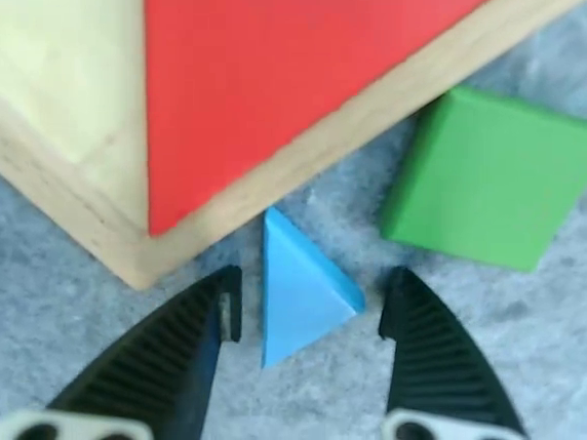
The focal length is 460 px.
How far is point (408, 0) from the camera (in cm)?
7.4
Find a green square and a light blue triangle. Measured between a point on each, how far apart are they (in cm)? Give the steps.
Green square: pixel (492, 178), depth ≈ 8.9 cm
Light blue triangle: pixel (312, 298), depth ≈ 10.8 cm
Difference in the image plane ≈ 4.3 cm
Depth difference = 10.8 - 8.9 = 1.9 cm
Distance = √(difference in the image plane² + depth difference²) = √(4.3² + 1.9²) = 4.7 cm
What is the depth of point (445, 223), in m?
0.10
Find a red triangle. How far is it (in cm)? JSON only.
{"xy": [266, 35], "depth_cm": 7.8}
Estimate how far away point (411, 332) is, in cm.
9.5
